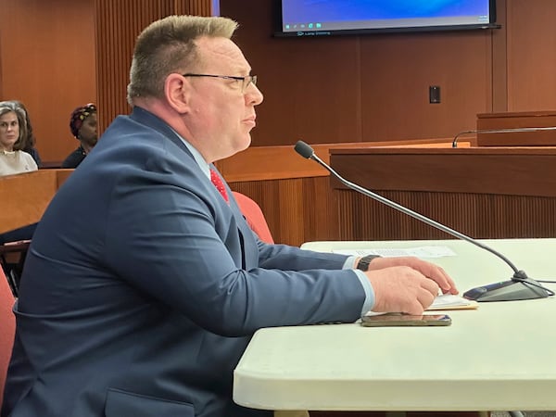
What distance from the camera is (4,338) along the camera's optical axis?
4.84ft

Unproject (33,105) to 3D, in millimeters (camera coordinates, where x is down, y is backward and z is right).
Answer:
(-1010, -8016, -2387)

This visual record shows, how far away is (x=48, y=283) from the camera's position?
4.59 feet

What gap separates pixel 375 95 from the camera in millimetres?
7000

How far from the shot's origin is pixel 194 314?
130 centimetres

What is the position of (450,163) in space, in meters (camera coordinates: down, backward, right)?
(-0.19, -3.50, 0.74)

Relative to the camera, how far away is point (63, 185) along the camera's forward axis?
4.70 ft

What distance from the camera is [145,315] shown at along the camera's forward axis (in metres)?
1.38

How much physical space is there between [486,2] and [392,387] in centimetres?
620

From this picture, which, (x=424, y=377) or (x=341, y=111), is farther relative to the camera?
(x=341, y=111)

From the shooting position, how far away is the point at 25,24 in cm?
796

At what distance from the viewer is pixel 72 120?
18.0 ft

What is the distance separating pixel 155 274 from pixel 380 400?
0.44 metres

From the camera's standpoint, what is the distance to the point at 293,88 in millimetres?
6949

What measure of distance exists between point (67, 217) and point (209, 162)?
1.31ft

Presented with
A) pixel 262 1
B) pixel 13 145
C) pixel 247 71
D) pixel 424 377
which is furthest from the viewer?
pixel 262 1

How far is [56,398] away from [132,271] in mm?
238

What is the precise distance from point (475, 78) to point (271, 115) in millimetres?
1757

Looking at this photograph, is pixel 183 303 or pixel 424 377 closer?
pixel 424 377

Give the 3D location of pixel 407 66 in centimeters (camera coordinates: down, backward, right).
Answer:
(-121, -695, 110)

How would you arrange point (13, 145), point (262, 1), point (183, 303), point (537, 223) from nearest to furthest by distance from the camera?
point (183, 303) < point (537, 223) < point (13, 145) < point (262, 1)

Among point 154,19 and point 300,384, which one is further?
point 154,19

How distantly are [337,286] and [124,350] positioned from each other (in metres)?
0.37
